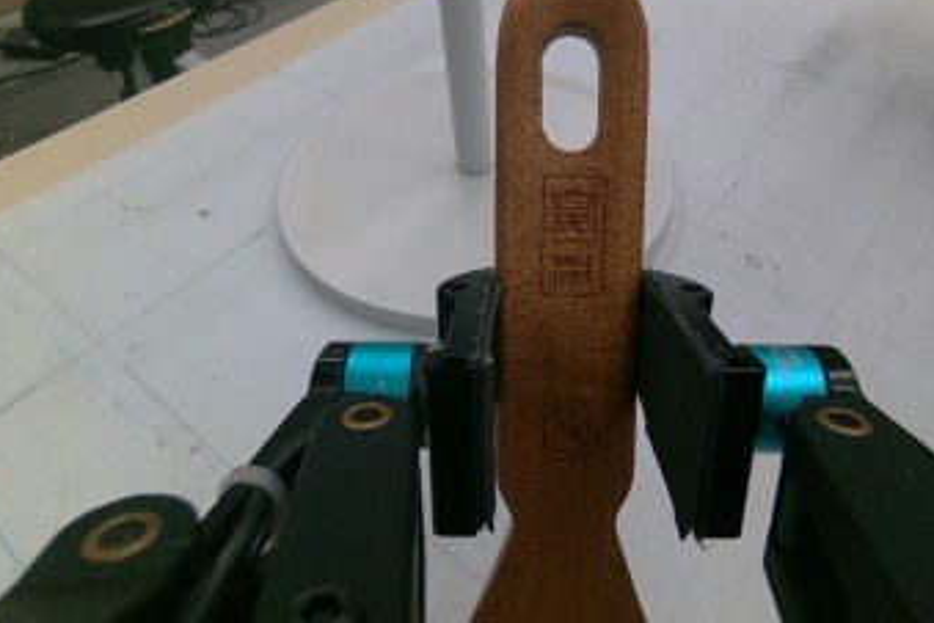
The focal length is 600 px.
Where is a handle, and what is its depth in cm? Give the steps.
Position in the image: (568, 213)
Edges: (503, 290), (638, 292)
Span in the image = sqrt((638 - 503)^2 + (292 - 290)^2) = 135 px
Real span ≈ 2.1 cm
Distance = focal length * real span / span in the image = 600 * 2.1 / 135 = 9.3 cm
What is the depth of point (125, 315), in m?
0.271
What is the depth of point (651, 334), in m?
0.093
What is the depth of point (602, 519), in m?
0.098
